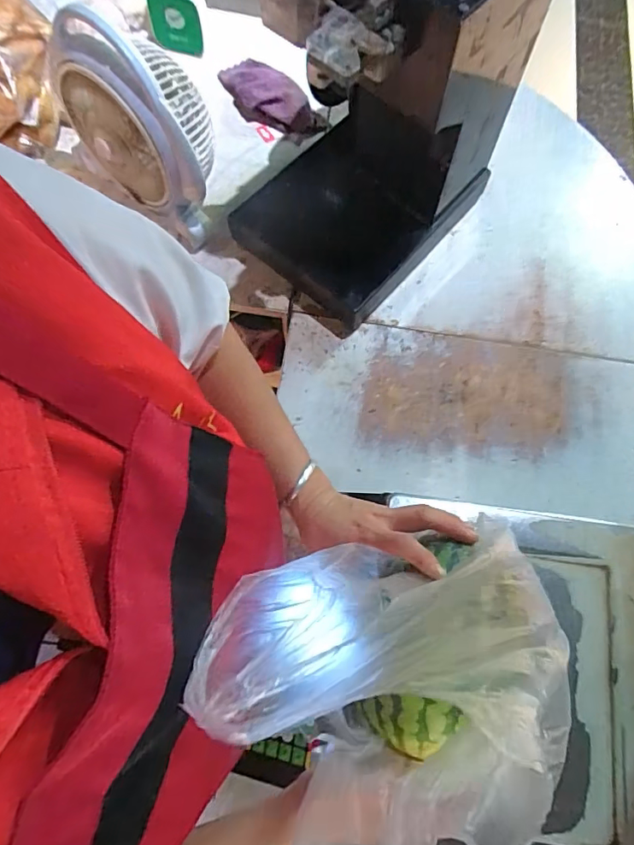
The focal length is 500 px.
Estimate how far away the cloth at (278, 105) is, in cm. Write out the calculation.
Opposite edges: (242, 61), (300, 141)
Physical size ≈ 17.9 cm
Size in the image = √((300 − 242)² + (141 − 61)²) = 99 px
Depth = focal length × physical size / size in the image = 500 × 17.9 / 99 = 90.4 cm
